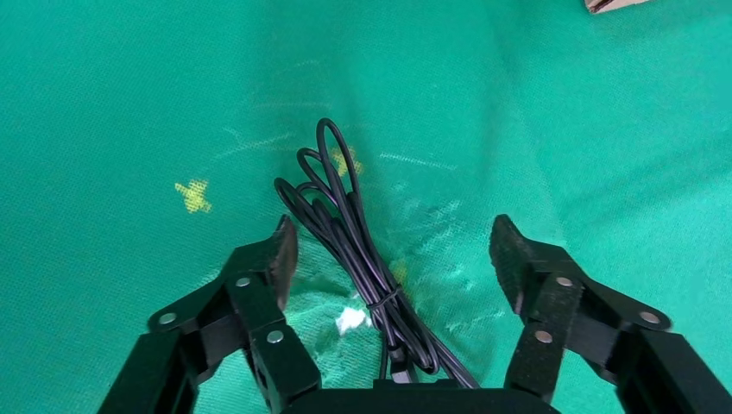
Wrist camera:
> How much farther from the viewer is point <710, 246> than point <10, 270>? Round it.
6 cm
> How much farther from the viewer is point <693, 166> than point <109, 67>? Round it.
5 cm
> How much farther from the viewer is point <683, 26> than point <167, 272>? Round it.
6 cm
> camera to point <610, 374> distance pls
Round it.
10 cm
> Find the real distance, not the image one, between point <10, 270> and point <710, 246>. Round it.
34 cm
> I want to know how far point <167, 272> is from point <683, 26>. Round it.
31 cm
